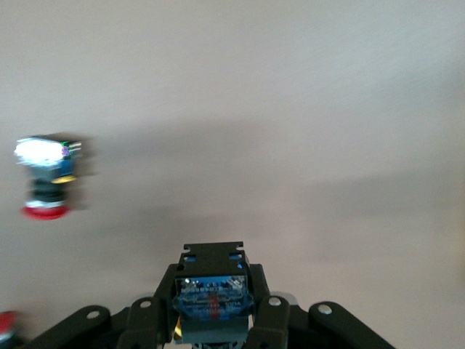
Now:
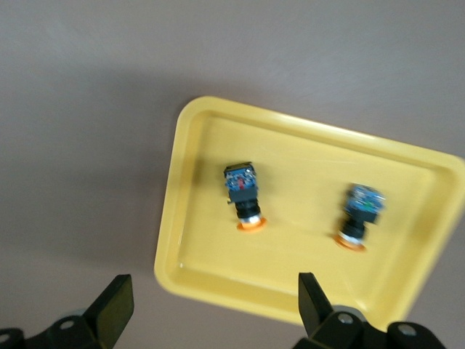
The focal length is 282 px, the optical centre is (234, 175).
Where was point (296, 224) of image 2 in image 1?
out of view
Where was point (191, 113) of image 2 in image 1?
out of view
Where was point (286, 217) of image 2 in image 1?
out of view
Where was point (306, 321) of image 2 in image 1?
on the gripper
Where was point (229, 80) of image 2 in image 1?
out of view
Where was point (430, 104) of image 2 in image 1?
out of view
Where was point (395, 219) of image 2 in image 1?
out of view
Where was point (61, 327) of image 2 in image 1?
on the gripper
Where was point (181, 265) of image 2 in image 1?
out of view
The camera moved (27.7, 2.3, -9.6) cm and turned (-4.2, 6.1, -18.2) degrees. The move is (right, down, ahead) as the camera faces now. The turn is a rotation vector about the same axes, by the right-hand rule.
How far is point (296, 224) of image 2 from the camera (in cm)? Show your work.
Same point in image 1: out of view, so can't triangulate
Depth ≈ 36.7 cm
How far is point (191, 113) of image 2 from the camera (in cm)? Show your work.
Same point in image 1: out of view, so can't triangulate
Depth ≈ 31.0 cm
